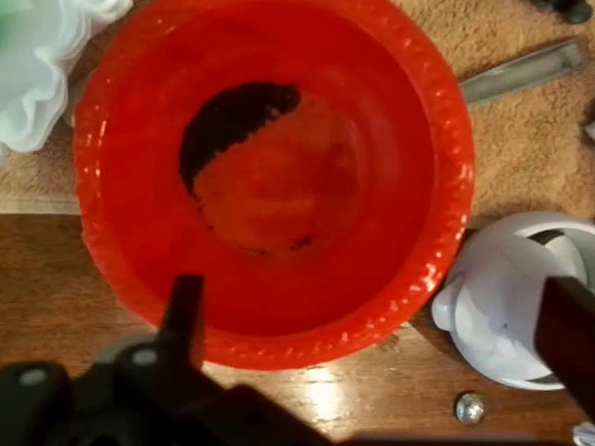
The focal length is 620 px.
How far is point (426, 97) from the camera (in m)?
0.21
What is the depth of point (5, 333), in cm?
29.2
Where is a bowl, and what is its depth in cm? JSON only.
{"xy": [273, 278], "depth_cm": 26.7}
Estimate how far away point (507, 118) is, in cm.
32.5
